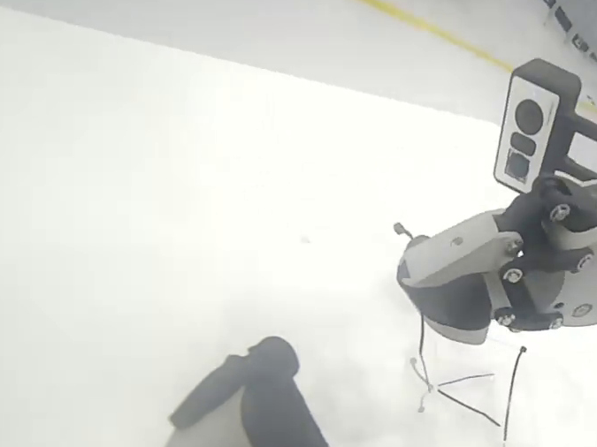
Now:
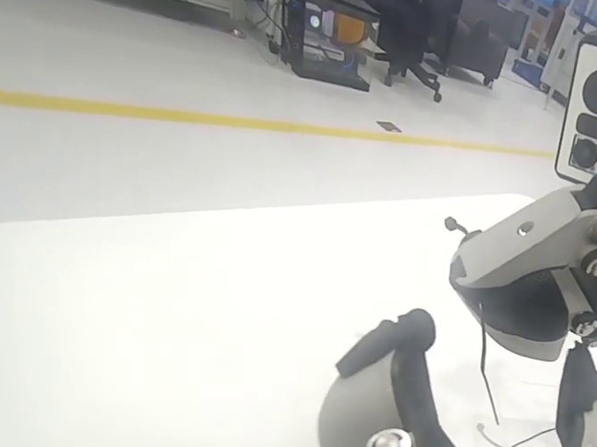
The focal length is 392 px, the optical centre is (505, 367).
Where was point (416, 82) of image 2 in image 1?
out of view
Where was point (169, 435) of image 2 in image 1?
[79, 306]
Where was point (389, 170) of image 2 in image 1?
[356, 38]
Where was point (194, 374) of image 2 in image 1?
[110, 242]
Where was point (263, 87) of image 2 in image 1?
out of view
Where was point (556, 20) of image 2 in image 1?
out of view
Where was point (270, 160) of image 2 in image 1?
out of view
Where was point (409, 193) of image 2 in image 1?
[374, 75]
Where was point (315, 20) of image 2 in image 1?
out of view
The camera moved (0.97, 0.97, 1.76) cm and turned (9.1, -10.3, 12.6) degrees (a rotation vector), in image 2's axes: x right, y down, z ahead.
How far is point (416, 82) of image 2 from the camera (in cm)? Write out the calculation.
In image 1: out of view, so can't triangulate
Depth by eye ≈ 317.3 cm
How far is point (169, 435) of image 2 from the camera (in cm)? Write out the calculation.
In image 1: (79, 306)
Lens distortion: small
Corrected for the turn = (79, 306) rotated by (-9.1, 10.3, -12.6) degrees = (210, 446)
Disparity in x = 210 − 169 = 41 px
Pixels from centre = 210 − 505 = -295 px
Depth = (focal length × move right − pixels from centre × move ahead) ÷ disparity = (392 × 0.97 − (-295) × 1.76) ÷ 41 = (380.24 − (-519.2)) ÷ 41 = 899.44 ÷ 41 = 21.9 cm
